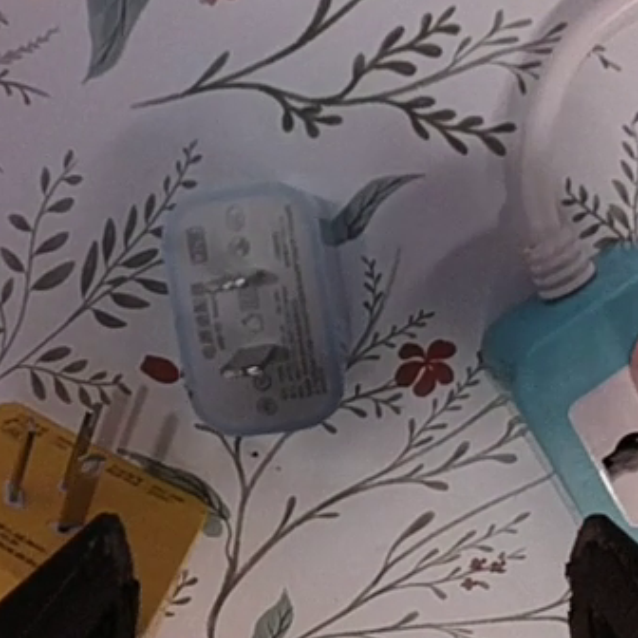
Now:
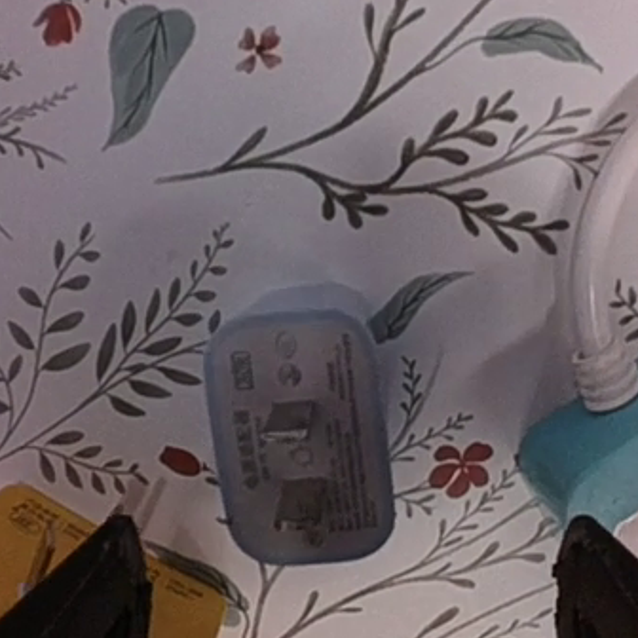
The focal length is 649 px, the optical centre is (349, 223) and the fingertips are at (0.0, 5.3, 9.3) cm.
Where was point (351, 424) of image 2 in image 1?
[297, 291]
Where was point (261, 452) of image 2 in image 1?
[216, 322]
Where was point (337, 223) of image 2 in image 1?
[295, 134]
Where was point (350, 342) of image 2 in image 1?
[292, 213]
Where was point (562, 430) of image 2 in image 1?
[521, 321]
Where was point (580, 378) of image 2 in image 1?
[531, 268]
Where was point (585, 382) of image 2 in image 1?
[537, 271]
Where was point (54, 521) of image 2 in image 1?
[43, 433]
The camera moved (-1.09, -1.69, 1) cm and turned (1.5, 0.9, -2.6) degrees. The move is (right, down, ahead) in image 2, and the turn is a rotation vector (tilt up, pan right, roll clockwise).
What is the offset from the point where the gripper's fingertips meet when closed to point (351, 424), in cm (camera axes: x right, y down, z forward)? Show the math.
Match in image 1: (297, 291)
Lens distortion: small
Corrected for the turn = (297, 291) rotated by (-1.5, -0.9, 2.6) degrees = (283, 306)
Parallax in y = 306 − 424 = -118 px
Pixels from centre = 306 − 223 = 83 px
Depth = (focal length × move down − pixels from centre × move ahead) ÷ parallax = (649 × (-1.69) − 83 × 1) ÷ (-118) = (-1096.81 − 83) ÷ (-118) = -1179.81 ÷ (-118) = 10.0 cm
Right of the camera = (x − centre x) × depth ÷ focal length = (351 − 349) × 10.0 ÷ 649 = 0.0 cm
Down from the camera = (y − centre y) × depth ÷ focal length = (424 − 223) × 10.0 ÷ 649 = 3.1 cm
Offset = (right, down, depth) − fingertips = (0.0, 3.1, 10.0) − (0.0, 5.3, 9.3) = (0.0, -2.2, 0.7) cm
If I closed now, would that point be between the fingertips? no
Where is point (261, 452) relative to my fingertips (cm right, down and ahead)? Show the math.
Match in image 1: (216, 322)
Lens distortion: too large to triangulate
Estimated depth ≈ 9.4 cm
Right of the camera ≈ -1.3 cm
Down from the camera ≈ 3.5 cm
Offset = (right, down, depth) − fingertips = (-1.3, 3.5, 9.4) − (0.0, 5.3, 9.3) = (-1.3, -1.8, 0.1) cm
If I closed now, would that point be between the fingertips? maybe
